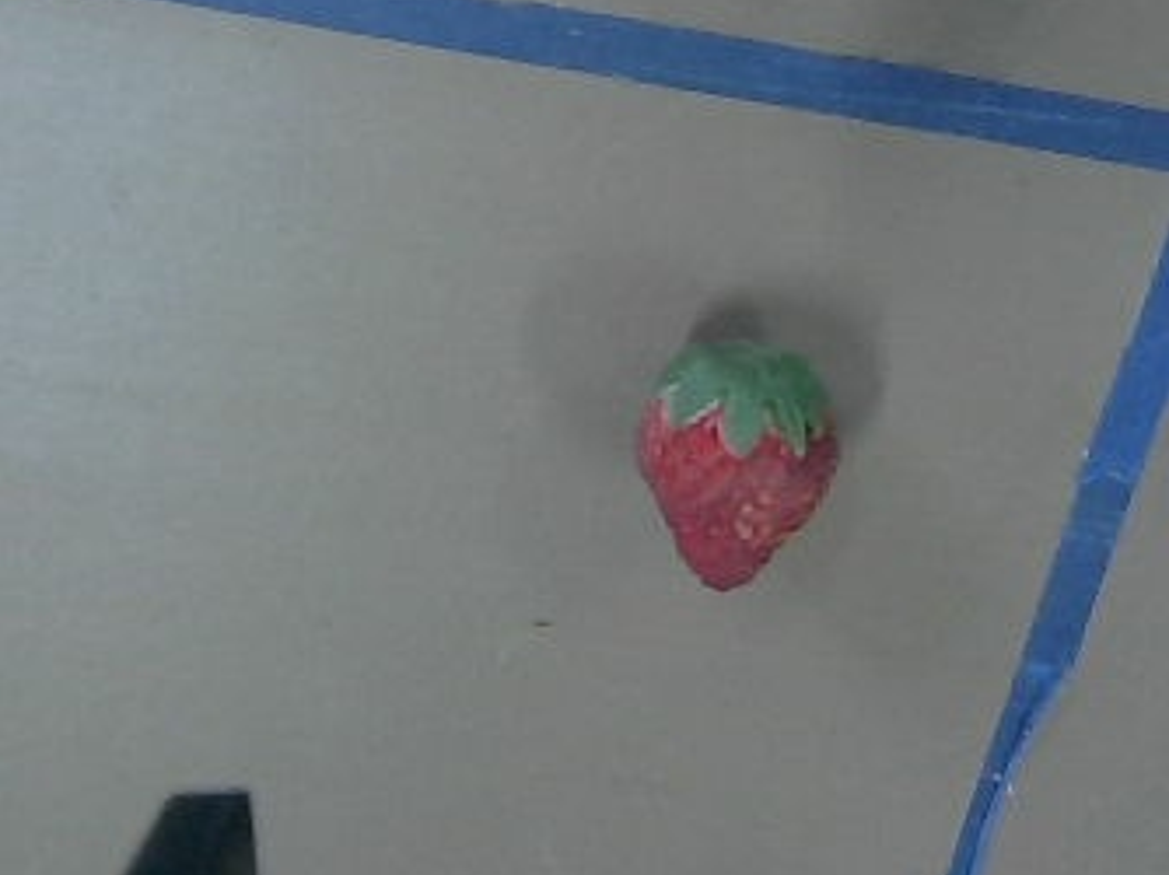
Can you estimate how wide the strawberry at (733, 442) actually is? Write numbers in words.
Three centimetres
